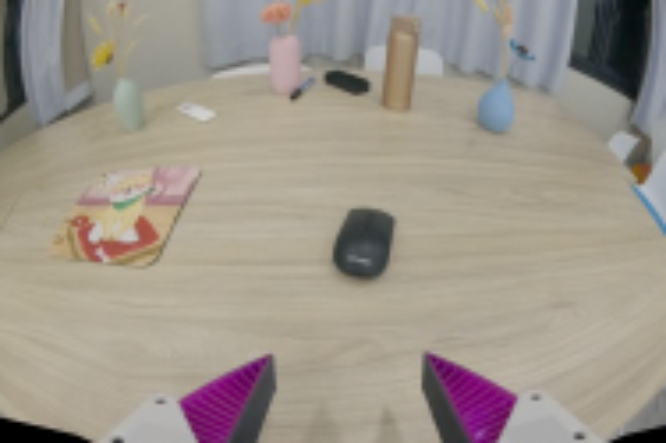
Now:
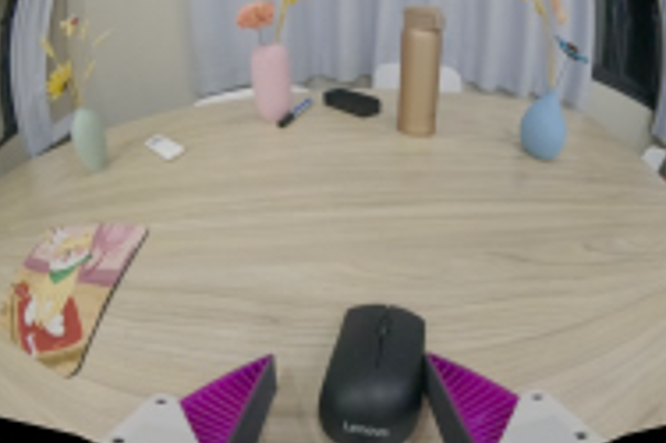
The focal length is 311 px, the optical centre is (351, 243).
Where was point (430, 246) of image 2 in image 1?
[398, 181]
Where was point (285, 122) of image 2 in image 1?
[295, 96]
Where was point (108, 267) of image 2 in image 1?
[173, 193]
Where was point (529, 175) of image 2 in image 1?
[479, 142]
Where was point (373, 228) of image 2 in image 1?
[362, 169]
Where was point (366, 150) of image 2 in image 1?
[358, 120]
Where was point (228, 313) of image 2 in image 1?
[273, 213]
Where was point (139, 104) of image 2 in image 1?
[151, 75]
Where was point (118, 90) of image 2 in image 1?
[131, 62]
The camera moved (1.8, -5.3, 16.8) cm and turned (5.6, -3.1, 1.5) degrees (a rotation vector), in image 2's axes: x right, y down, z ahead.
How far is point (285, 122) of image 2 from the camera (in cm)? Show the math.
Match in image 1: (295, 96)
Lens distortion: too large to triangulate
Depth ≈ 50.9 cm
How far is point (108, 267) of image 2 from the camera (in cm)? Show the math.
Match in image 1: (173, 193)
Lens distortion: too large to triangulate
Depth ≈ 25.7 cm
